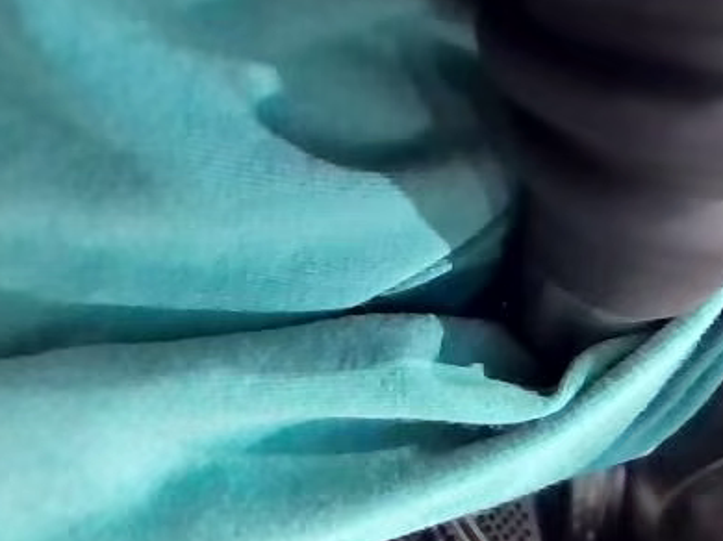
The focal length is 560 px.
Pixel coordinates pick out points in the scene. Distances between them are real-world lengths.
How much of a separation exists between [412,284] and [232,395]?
2.6 cm

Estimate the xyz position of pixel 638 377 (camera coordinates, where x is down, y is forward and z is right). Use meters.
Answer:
(0.014, 0.071, 0.037)

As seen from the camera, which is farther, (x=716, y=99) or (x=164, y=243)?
(x=164, y=243)

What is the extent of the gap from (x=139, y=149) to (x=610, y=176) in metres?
0.055

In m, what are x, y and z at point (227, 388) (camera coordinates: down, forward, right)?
(0.014, 0.073, -0.016)

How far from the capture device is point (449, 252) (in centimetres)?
7.4

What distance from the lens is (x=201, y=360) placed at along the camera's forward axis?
0.072 metres

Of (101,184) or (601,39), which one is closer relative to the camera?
(601,39)

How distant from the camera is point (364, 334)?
7.5 cm

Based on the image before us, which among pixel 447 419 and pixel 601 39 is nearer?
pixel 601 39

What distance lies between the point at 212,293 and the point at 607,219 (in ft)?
0.163

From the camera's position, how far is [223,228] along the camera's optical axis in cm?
7.1

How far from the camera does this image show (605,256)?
2.69 inches

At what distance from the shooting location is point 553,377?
0.081 m

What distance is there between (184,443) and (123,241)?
0.026 meters

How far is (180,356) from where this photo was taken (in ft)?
0.239

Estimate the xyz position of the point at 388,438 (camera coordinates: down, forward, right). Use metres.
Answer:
(0.025, 0.084, 0.004)

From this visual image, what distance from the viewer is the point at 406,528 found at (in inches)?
3.32

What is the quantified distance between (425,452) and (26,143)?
65 mm

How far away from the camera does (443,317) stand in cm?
7.9
